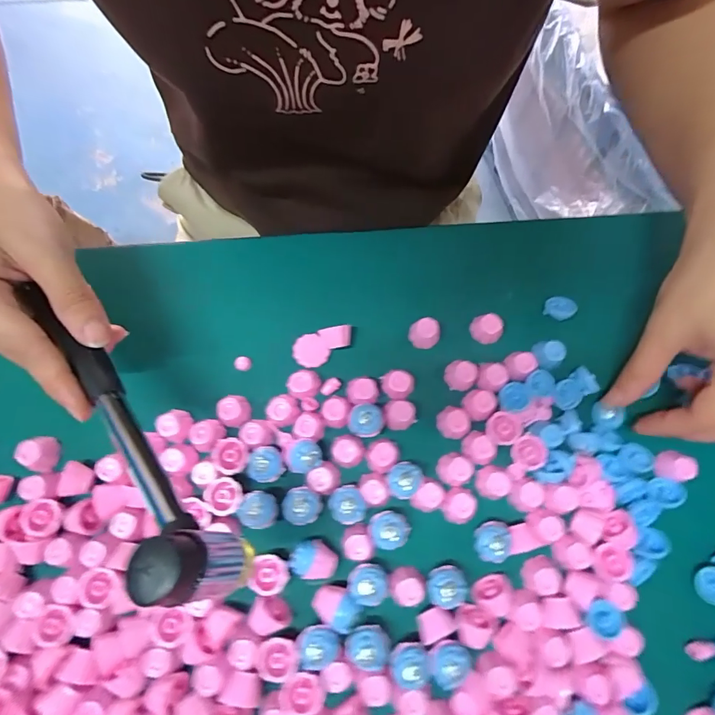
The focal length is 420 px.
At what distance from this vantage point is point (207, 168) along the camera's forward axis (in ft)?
1.133

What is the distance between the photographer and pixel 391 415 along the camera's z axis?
0.874 feet

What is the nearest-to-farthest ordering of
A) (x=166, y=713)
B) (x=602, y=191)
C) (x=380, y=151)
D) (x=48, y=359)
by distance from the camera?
1. (x=48, y=359)
2. (x=166, y=713)
3. (x=380, y=151)
4. (x=602, y=191)

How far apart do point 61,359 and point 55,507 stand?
0.338 feet

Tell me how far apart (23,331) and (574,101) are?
87.9 centimetres

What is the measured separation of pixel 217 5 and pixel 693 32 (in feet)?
0.937

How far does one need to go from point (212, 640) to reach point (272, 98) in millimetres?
306

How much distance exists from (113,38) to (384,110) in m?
1.265

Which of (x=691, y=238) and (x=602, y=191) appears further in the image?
(x=602, y=191)

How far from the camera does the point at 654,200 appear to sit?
0.664 metres

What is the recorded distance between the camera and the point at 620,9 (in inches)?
11.43

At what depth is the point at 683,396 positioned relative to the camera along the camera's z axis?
0.880ft

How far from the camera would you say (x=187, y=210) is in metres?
0.400

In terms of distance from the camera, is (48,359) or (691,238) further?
(691,238)

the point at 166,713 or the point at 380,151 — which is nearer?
the point at 166,713

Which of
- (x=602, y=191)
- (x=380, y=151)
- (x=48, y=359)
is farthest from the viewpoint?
(x=602, y=191)

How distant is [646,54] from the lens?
0.890 ft

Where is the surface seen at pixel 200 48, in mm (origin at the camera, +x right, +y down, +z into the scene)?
(-80, -157, 208)

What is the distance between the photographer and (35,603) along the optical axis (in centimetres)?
23.8

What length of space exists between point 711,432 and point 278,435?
9.65 inches

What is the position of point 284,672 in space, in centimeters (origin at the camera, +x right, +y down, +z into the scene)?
(-3.9, 16.9, 23.3)

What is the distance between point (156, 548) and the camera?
0.146m

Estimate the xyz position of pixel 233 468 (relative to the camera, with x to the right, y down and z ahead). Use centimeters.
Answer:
(-7.5, 6.6, 25.5)
